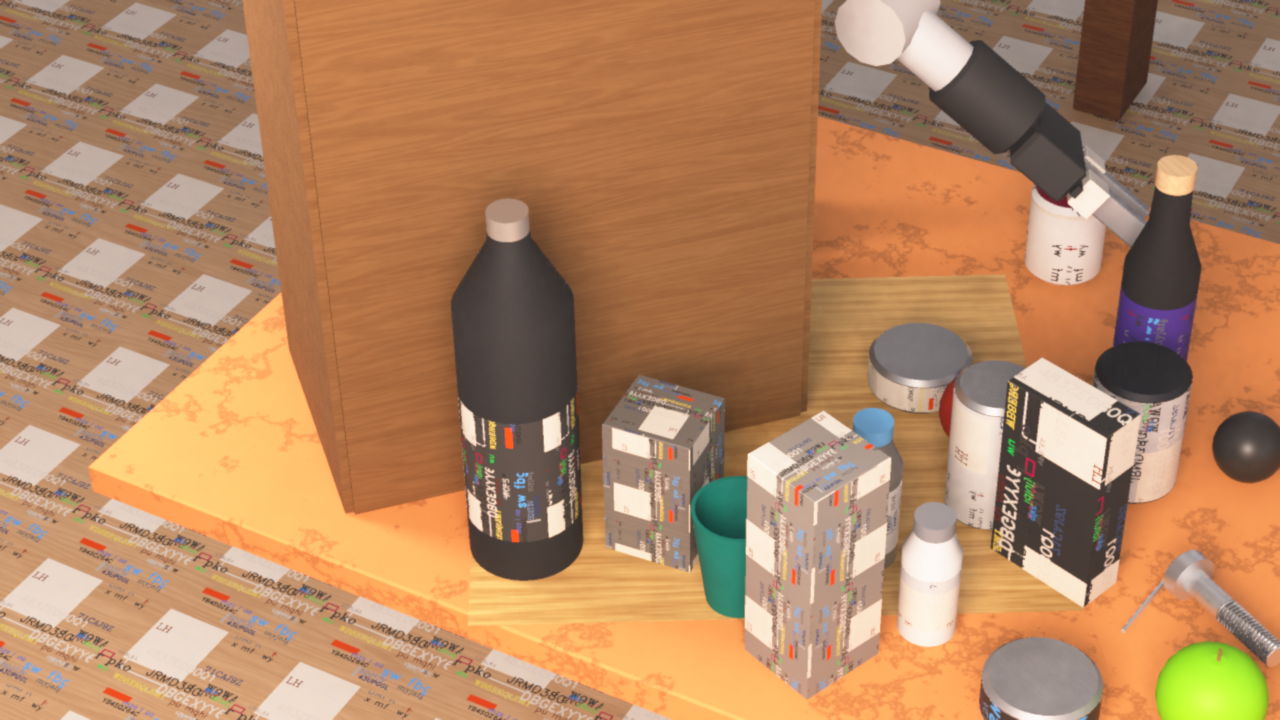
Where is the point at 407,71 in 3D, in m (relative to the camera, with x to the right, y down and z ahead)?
(-0.161, -0.199, 1.674)

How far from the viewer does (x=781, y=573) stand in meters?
1.69

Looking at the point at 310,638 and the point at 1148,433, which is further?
the point at 310,638

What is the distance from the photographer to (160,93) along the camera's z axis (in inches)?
141.22

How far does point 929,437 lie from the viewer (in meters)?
1.96

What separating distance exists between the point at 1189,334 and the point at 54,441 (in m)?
1.55

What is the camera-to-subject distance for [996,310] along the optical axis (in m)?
2.09

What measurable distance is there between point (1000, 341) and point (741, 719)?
49.2cm

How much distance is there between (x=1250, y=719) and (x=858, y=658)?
0.916ft

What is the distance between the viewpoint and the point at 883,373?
1977 millimetres

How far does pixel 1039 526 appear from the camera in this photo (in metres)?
1.80

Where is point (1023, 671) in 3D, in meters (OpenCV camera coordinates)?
(0.270, 0.220, 1.707)

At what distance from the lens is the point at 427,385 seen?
1845 mm

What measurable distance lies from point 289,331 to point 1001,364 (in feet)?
1.97

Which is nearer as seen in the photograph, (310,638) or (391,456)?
(391,456)

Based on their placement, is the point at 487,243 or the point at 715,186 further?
the point at 715,186

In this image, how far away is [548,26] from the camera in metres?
1.69
